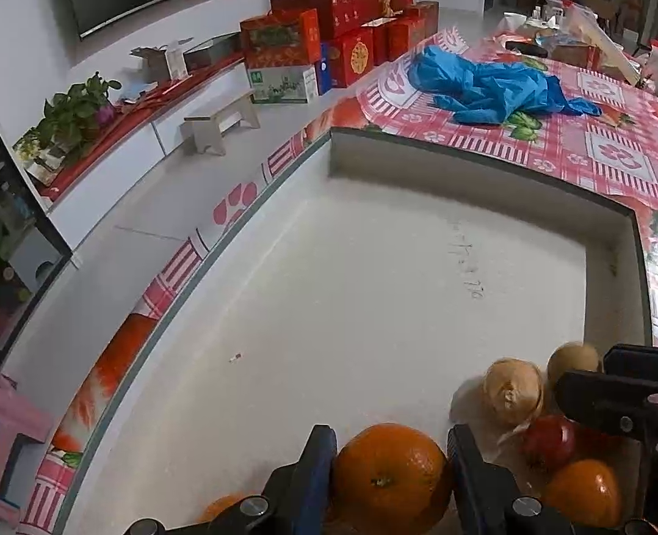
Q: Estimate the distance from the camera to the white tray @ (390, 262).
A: ~0.206m
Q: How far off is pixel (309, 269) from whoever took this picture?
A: ~0.211m
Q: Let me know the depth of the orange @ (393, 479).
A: ~0.083m
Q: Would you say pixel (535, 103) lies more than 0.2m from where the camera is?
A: yes
